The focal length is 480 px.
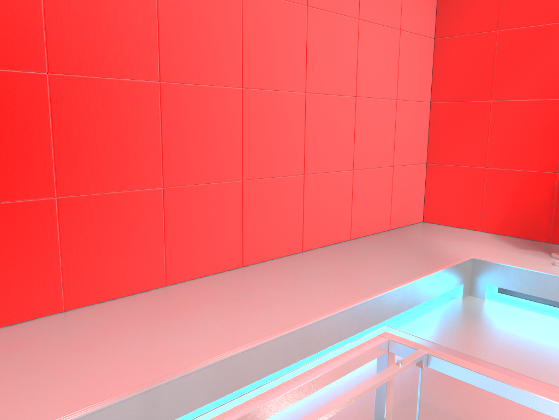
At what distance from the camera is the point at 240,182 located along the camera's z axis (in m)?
2.69

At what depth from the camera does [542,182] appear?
343 cm

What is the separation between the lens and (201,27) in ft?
7.83

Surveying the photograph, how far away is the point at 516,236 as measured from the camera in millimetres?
3604

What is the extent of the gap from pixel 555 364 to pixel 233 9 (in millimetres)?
2310

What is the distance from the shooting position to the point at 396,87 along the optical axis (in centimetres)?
361

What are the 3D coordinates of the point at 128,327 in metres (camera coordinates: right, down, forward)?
(-0.61, 0.47, 1.95)

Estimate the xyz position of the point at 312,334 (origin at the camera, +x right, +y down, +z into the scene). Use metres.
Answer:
(0.14, 0.52, 2.03)

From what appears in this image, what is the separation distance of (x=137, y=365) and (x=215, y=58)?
155cm

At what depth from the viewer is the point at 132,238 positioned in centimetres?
228

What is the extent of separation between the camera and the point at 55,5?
75.4 inches

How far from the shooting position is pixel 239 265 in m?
2.76

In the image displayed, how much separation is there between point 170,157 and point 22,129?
667 mm

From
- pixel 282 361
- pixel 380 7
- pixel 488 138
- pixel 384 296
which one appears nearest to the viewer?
pixel 282 361

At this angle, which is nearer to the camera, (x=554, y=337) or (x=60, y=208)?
(x=60, y=208)

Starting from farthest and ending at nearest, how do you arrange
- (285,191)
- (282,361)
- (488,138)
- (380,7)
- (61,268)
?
1. (488,138)
2. (380,7)
3. (285,191)
4. (61,268)
5. (282,361)

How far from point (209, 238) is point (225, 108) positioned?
694 millimetres

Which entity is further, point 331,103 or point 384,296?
point 331,103

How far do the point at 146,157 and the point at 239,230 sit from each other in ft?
2.33

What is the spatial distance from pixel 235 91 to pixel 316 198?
3.03ft

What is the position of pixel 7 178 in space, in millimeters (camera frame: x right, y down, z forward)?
(-1054, -124, 1875)

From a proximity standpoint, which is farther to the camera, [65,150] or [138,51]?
[138,51]

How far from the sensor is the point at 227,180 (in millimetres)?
2623
